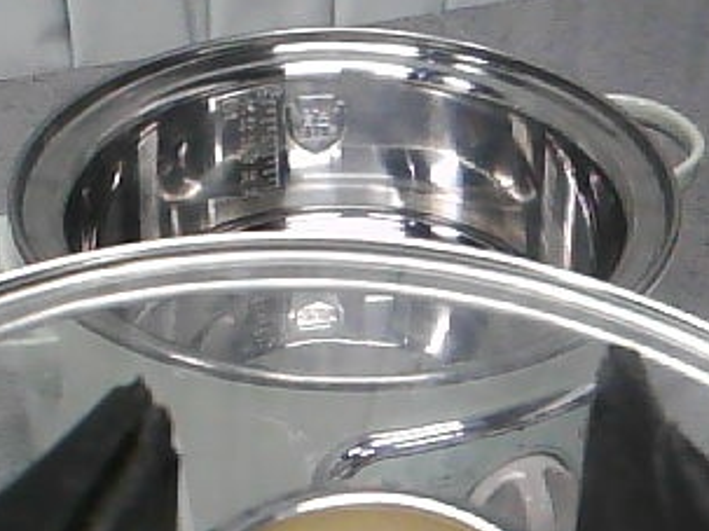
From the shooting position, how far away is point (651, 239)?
0.380 meters

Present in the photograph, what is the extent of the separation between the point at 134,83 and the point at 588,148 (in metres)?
0.182

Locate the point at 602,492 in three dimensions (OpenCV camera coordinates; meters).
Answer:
(0.024, 0.022, 0.113)

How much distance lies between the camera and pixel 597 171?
1.431ft

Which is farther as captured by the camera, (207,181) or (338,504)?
(207,181)

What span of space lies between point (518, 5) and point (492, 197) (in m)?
0.436

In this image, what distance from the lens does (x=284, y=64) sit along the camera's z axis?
0.497m

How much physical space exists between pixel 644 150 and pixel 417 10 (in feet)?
1.552

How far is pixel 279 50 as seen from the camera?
1.620 feet

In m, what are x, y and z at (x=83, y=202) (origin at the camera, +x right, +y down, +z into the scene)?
(-0.098, -0.023, 0.418)

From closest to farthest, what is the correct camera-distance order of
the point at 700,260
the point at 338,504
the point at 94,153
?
the point at 338,504 → the point at 94,153 → the point at 700,260

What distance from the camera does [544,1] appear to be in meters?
0.896

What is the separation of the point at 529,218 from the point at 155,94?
0.161 m

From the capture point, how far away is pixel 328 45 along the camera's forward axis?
0.498 meters

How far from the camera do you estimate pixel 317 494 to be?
0.104 meters

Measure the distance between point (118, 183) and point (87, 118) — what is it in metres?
0.028

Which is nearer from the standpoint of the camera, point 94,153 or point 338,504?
point 338,504

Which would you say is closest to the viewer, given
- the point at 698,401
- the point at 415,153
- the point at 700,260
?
the point at 698,401

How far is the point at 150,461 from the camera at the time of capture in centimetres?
10.7

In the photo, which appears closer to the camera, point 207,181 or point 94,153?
point 94,153

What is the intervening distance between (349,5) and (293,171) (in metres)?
0.359

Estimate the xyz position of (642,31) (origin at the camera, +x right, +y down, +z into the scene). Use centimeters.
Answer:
(21.6, -17.6, 85.0)

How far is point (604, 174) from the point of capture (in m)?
0.431
